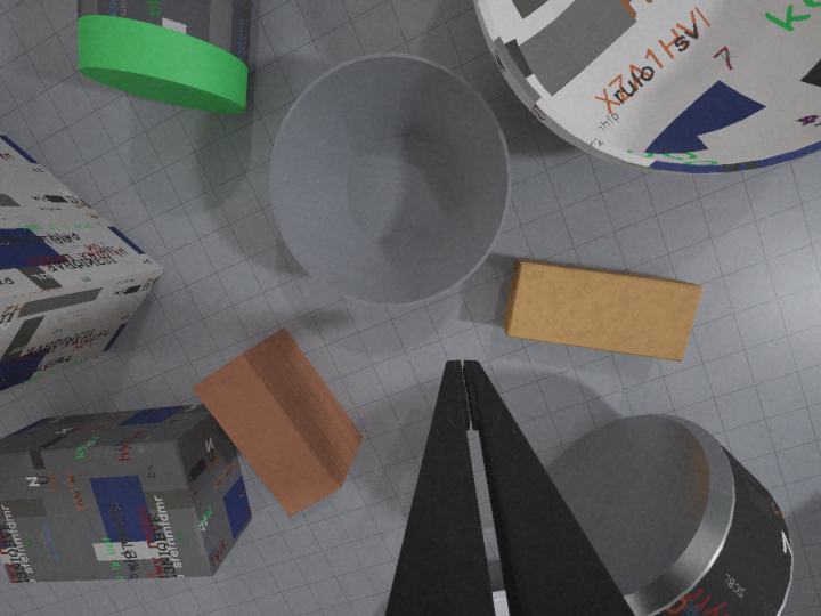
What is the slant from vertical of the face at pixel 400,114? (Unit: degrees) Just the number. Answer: 32
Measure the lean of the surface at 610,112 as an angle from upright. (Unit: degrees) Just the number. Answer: 55
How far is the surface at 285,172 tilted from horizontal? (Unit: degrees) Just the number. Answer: 60
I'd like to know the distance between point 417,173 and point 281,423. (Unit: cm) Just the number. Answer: 12
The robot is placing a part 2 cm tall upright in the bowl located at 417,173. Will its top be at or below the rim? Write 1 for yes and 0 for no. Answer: 1
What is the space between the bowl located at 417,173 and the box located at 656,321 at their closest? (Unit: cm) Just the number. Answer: 2
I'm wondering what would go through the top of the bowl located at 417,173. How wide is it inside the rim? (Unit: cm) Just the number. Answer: 8
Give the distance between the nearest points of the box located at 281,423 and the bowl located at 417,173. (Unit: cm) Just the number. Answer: 4
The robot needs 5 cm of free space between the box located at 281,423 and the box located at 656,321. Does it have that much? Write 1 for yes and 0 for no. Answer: 1
